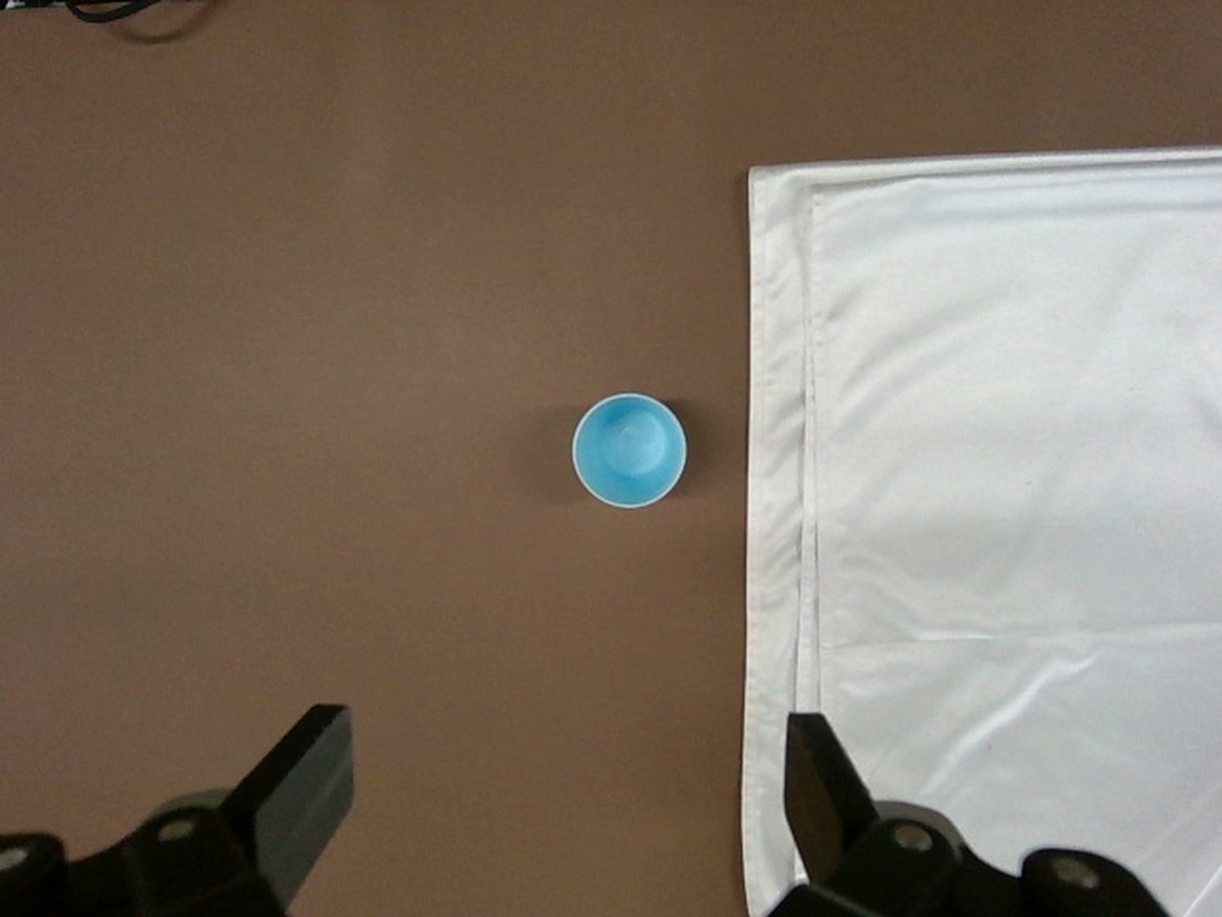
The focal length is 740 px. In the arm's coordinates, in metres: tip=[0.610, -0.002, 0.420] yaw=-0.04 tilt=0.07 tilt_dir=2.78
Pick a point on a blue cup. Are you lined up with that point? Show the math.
Blue cup: at (631, 444)
Where the gripper would land: (639, 509)
Offset right in the picture ≈ -0.006 m
Offset up in the picture ≈ 0.052 m
Picture right, in the arm's axes = (cos(yaw), sin(yaw)) = (cos(-0.04), sin(-0.04)) = (0.999, -0.040)
Picture up, in the arm's axes = (-sin(yaw), cos(yaw)) = (0.040, 0.999)
Move = offset right × picture right + offset up × picture up = -0.006 × (0.999, -0.040) + 0.052 × (0.040, 0.999) = (-0.004, 0.052) m
Target = tip + move = (0.610, -0.002) + (-0.004, 0.052) = (0.606, 0.050) m
Length of the move = √((-0.004)² + 0.052²) = 0.052 m
Lined up (within 0.02 m)? 0.052 ≥ 0.02, so no
